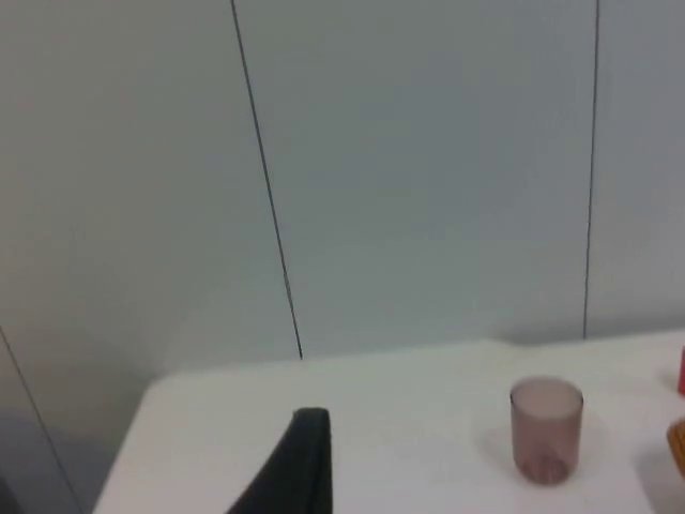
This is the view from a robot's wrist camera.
Estimate the distance from the camera to pixel (x=492, y=296). No need to be exact. Spell it out.
Ninety centimetres.
the depth at pixel (x=577, y=485)? No need to be exact. Spell it out.
Sixty-seven centimetres.
What's the length of the vector from pixel (x=97, y=49) to pixel (x=492, y=296)? No need to be exact. Spell it out.
Fifty-eight centimetres.
Can you tell how far pixel (x=97, y=49) is from the camera? No need to be exact. Spell it out.
Seventy-three centimetres.
From the camera, how far is pixel (x=181, y=321)? No need to be exact. Spell it out.
Ninety-one centimetres.
Which object, pixel (x=612, y=457) or pixel (x=507, y=383), has more distance to the camera?
Pixel (x=507, y=383).
Estimate the distance from the camera to pixel (x=180, y=443). No need to be exact. Spell it out.
Eighty centimetres.
How long would a straight line from pixel (x=180, y=443) to pixel (x=181, y=321) be? No need to be exact. Spell it out.
Eighteen centimetres.
